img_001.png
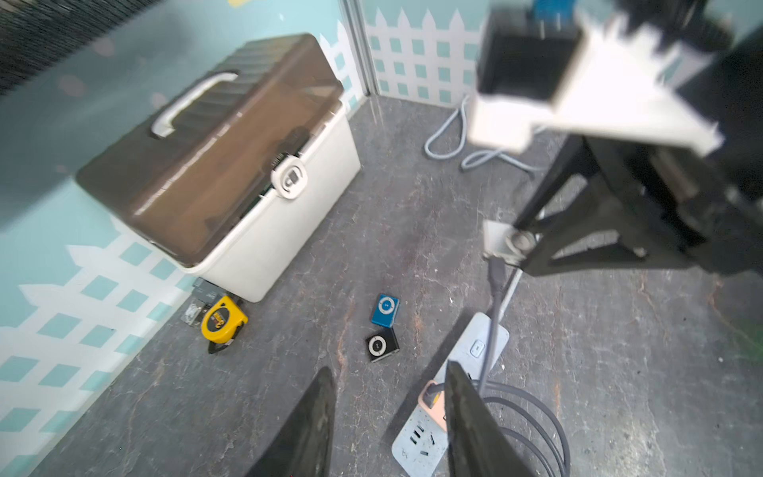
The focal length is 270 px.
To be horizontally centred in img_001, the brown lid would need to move right.
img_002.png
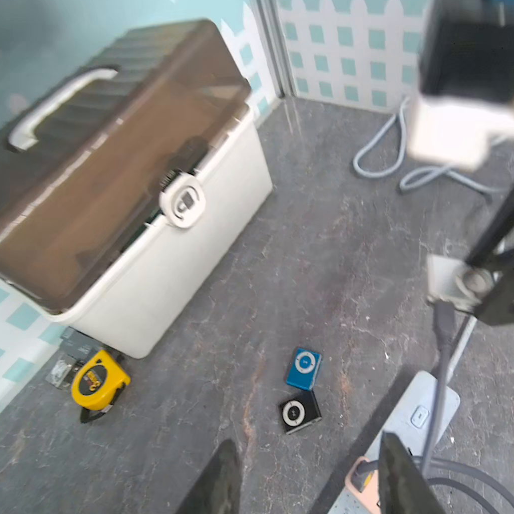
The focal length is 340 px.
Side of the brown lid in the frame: left.
